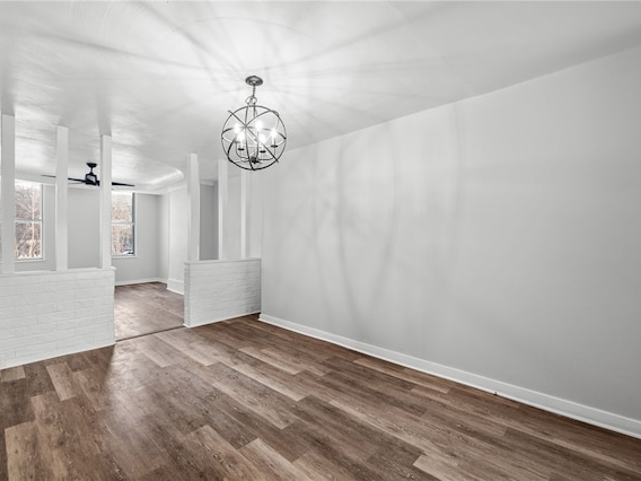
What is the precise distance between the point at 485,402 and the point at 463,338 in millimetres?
529

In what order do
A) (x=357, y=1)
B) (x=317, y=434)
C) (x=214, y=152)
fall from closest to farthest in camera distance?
(x=357, y=1) → (x=317, y=434) → (x=214, y=152)

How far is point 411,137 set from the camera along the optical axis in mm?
3251

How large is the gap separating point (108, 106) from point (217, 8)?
195 cm

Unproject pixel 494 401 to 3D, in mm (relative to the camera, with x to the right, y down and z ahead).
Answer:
(1405, 1300, 2602)

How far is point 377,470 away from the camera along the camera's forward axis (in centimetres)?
182

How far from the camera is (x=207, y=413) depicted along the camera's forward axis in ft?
7.66

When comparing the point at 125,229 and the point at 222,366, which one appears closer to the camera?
the point at 222,366

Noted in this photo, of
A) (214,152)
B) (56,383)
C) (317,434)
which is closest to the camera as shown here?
(317,434)

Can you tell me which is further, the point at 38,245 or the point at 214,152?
the point at 38,245

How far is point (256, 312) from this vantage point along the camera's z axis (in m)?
5.32

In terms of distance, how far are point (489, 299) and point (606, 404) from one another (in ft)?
3.22

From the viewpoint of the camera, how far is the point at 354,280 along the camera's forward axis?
373 cm

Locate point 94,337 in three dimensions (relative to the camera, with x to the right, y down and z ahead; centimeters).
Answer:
(-265, 113, 362)

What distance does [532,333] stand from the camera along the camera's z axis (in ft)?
8.43

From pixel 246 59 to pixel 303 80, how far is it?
50 cm

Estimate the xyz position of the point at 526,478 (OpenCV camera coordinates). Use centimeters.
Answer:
(114, 131, 179)

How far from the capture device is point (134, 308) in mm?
5556

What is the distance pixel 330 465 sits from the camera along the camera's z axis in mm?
1846

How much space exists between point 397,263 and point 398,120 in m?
1.50

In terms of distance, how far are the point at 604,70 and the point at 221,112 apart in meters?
3.13

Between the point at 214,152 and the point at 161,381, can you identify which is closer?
the point at 161,381

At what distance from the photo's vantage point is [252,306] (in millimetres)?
5265
